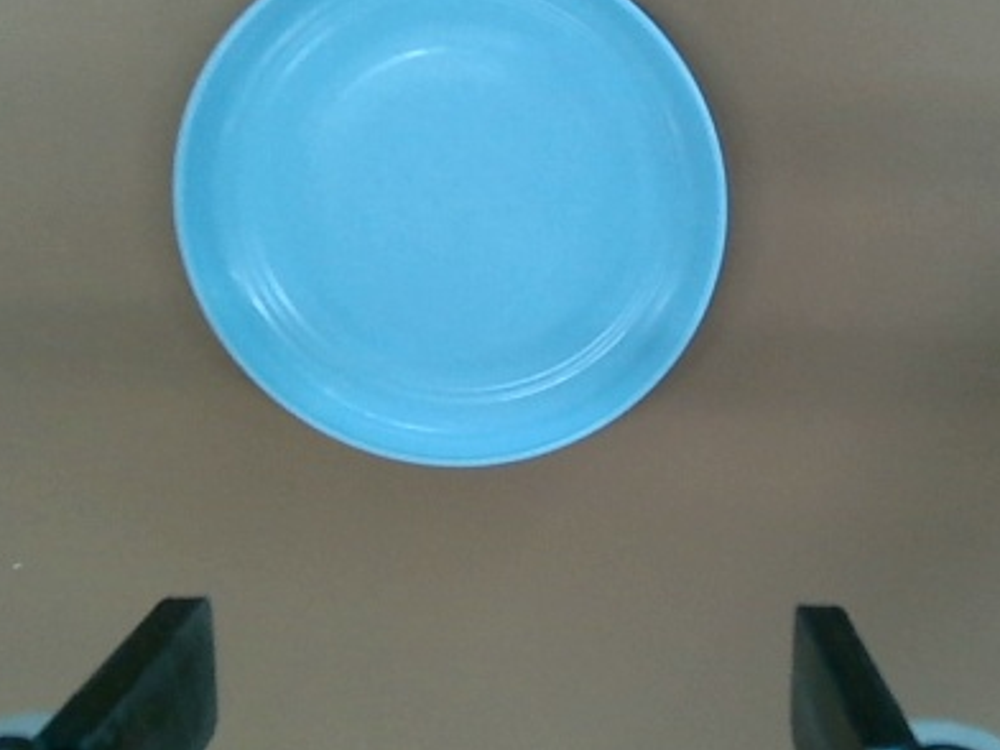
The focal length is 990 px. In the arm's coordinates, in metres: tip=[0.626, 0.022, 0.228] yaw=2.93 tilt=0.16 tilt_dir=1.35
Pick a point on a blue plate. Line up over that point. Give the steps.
Blue plate: at (450, 169)
Going straight down, the gripper lands at: (544, 265)
Error right in the picture: about -0.034 m
Error up in the picture: about 0.037 m
Picture right, in the arm's axes = (cos(yaw), sin(yaw)) = (cos(2.93), sin(2.93)) = (-0.978, 0.210)
Picture up, in the arm's axes = (-sin(yaw), cos(yaw)) = (-0.210, -0.978)
Move = error right * picture right + error up * picture up = -0.034 * (-0.978, 0.210) + 0.037 * (-0.210, -0.978) = (0.025, -0.043) m
Target = tip + move = (0.626, 0.022) + (0.025, -0.043) = (0.651, -0.021) m
Distance to move = sqrt(0.025^2 + (-0.043)^2) = 0.050 m
Lined up already (within 0.02 m)? 0.050 >= 0.02, so no
